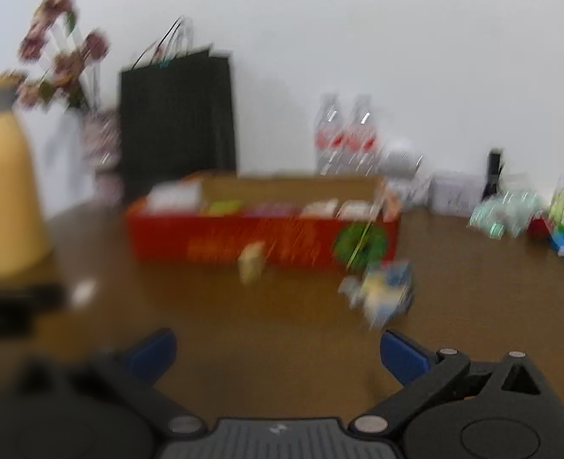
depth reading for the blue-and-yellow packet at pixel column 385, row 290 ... 26.7 cm
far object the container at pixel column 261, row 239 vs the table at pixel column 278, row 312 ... the container
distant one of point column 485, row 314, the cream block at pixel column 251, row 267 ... the cream block at pixel column 251, row 267
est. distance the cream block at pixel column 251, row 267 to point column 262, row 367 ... 13.7 cm
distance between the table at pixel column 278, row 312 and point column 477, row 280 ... 23.3 cm
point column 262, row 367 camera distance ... 21.2 cm
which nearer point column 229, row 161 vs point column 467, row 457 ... point column 467, row 457
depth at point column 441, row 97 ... 56.5 cm
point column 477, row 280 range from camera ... 31.4 cm
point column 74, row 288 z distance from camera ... 32.1 cm
